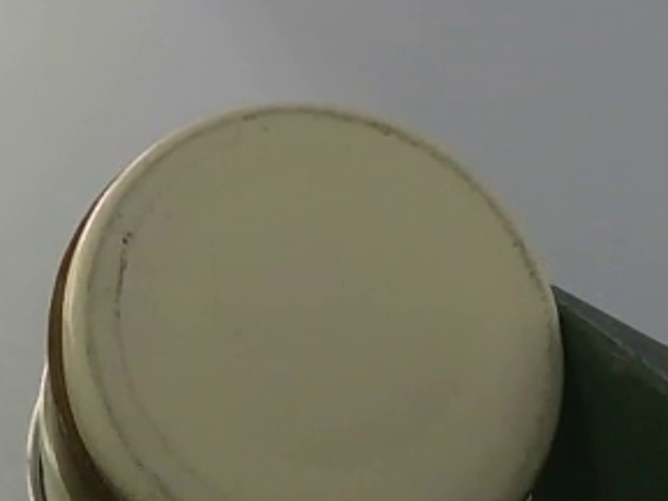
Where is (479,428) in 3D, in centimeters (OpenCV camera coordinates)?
(1.7, 2.1, 11.2)

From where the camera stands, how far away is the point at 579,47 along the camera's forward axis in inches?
27.00

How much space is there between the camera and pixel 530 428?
0.12 m

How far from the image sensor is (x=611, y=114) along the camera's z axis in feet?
2.26

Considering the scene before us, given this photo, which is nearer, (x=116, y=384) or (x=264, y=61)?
(x=116, y=384)

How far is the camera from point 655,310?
70.0 cm

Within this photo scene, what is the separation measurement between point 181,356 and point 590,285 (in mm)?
632

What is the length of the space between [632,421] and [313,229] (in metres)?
0.04

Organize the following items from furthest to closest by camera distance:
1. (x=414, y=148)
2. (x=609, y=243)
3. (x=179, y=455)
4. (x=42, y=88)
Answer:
(x=42, y=88) > (x=609, y=243) > (x=414, y=148) > (x=179, y=455)

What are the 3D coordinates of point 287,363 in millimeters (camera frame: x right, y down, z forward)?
(-6, 13, 110)

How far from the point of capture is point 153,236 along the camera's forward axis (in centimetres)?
11.3

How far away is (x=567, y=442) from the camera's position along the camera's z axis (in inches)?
4.75

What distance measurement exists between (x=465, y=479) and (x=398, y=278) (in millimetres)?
25

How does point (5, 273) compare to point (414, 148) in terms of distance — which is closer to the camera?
point (414, 148)

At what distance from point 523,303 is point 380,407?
25 millimetres

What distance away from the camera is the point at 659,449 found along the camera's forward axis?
0.10 metres

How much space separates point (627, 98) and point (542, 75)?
63 mm

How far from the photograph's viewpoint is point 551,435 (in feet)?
0.39

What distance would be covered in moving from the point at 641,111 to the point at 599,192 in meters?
0.07

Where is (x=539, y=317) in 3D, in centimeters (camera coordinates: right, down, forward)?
(2.6, 0.8, 12.1)

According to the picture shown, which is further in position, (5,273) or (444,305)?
(5,273)

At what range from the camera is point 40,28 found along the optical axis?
0.74 metres

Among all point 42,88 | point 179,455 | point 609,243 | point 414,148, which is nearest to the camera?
point 179,455
